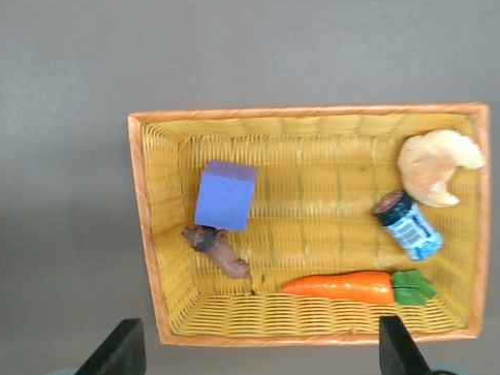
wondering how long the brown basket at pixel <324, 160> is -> It comes to about 15.7 in.
